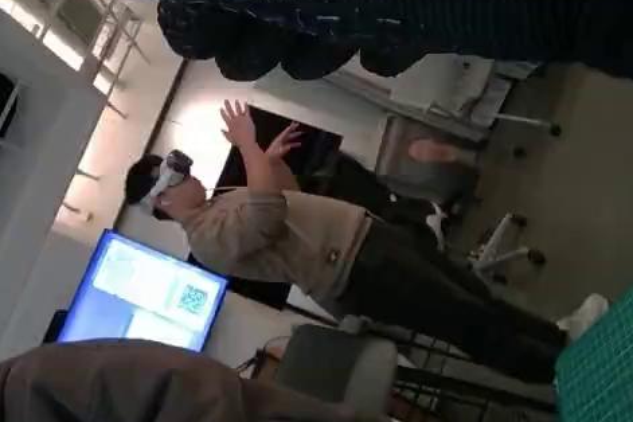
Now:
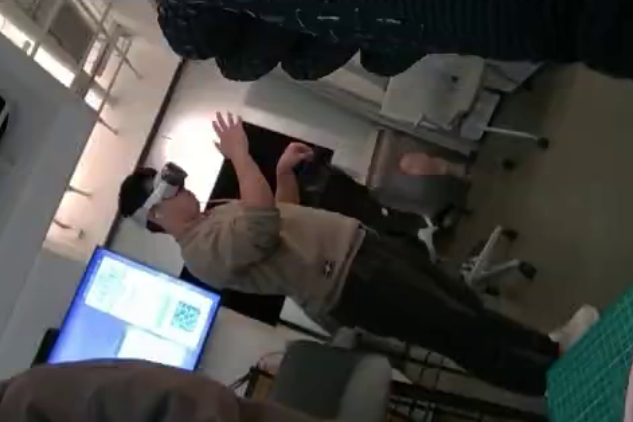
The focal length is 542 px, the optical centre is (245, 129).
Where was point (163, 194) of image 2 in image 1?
[169, 181]
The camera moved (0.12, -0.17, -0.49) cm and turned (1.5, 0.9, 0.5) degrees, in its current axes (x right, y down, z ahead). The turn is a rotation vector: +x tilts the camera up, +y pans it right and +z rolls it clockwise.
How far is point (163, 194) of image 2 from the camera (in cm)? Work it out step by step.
In image 1: (169, 181)
Lens distortion: small
Without the rotation = (169, 181) rotated by (-1.5, -0.9, -0.5) degrees = (161, 196)
Parallax in x = 161 - 163 = -2 px, too small to triangulate
Depth ~ 150.5 cm
